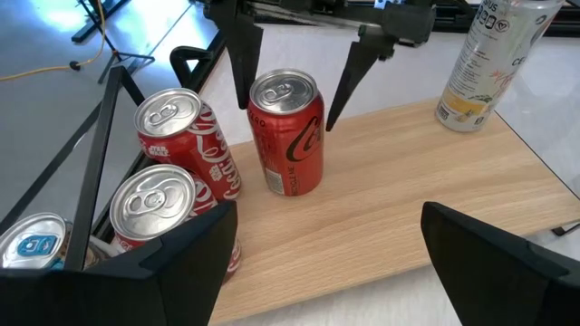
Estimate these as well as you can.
camera range gap the surface at (516,219) over the red can at (289,134): 1.8 inches
the matt light-wood shelf at (409,199) depth: 11.9 inches
Euclidean distance the surface at (288,62) to the surface at (47,35): 114.9 inches
